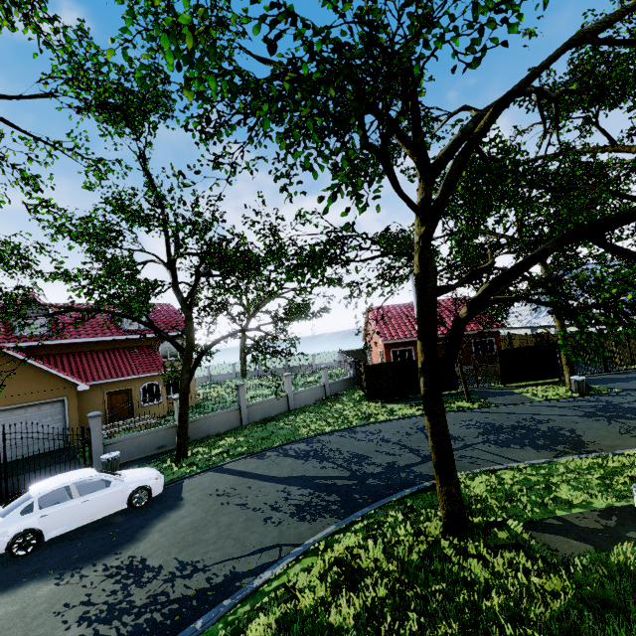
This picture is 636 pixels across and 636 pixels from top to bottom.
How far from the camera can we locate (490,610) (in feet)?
16.4

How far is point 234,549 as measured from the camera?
300 inches

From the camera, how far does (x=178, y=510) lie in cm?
979

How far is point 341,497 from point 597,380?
20203 mm

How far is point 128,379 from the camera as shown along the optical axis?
22234 millimetres

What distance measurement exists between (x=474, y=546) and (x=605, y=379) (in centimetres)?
2006

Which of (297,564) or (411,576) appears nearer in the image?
(411,576)

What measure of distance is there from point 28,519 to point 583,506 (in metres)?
14.1

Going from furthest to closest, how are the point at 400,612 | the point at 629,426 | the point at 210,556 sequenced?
the point at 629,426 → the point at 210,556 → the point at 400,612

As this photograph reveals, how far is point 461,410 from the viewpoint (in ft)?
56.6

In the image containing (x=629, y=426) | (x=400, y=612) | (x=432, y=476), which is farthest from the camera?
(x=629, y=426)

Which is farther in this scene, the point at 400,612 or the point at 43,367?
the point at 43,367

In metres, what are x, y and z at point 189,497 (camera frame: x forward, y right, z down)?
(10.59, -4.28, 5.97)

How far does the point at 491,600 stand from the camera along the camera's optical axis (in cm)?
517

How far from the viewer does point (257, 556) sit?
285 inches

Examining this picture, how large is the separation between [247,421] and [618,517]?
16.4 m

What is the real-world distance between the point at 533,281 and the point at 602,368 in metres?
23.6

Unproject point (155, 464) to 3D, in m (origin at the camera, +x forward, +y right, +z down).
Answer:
(13.77, -7.03, 6.35)

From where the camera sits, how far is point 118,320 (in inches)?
618

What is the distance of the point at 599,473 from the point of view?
9039mm

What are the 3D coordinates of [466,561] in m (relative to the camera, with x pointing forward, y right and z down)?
(6.41, 3.00, 4.92)

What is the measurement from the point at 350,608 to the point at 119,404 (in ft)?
71.0

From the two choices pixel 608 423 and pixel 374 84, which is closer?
pixel 374 84
